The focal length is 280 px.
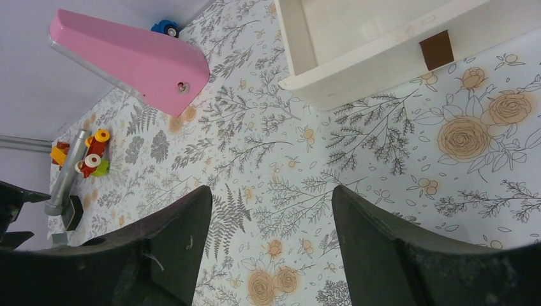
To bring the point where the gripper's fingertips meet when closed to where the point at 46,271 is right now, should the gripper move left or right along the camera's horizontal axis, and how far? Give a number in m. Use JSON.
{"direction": "left", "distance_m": 0.037}

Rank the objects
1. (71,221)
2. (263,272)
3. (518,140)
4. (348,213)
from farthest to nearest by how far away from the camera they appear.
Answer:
(71,221)
(263,272)
(518,140)
(348,213)

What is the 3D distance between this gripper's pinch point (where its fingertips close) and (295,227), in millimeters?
195

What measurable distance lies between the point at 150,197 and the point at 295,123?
321mm

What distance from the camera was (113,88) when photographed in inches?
25.92

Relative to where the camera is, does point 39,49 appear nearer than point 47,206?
Yes

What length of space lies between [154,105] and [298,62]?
0.280 metres

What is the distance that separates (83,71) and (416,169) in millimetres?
669

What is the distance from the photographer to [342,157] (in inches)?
12.17

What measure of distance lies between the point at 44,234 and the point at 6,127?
1.051 ft

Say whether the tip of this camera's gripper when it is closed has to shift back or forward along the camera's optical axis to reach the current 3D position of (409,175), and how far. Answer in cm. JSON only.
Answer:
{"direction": "forward", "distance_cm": 11.9}

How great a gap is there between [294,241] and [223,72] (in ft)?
0.927

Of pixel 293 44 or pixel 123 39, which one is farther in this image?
pixel 123 39

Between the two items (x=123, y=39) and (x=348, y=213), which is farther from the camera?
(x=123, y=39)

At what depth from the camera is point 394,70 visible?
0.254 m

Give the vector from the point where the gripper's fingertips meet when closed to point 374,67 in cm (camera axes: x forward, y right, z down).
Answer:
(9.4, 9.1, -9.6)

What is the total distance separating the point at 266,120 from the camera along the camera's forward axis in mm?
378

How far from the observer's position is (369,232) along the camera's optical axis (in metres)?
0.091

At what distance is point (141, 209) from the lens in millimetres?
521

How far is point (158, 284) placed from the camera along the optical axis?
8.1cm

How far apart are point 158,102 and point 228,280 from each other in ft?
0.976

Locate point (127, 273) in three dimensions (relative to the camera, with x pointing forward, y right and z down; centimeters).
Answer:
(6.4, -3.4, 2.7)

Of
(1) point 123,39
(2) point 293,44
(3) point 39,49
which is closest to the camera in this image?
(2) point 293,44

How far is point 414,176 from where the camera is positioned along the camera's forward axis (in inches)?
10.43

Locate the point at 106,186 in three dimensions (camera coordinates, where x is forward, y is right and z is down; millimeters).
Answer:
(611, -373, 68)

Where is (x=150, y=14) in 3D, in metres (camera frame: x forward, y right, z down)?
(0.510, -0.228, -0.264)

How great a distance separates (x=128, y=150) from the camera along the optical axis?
22.73 inches
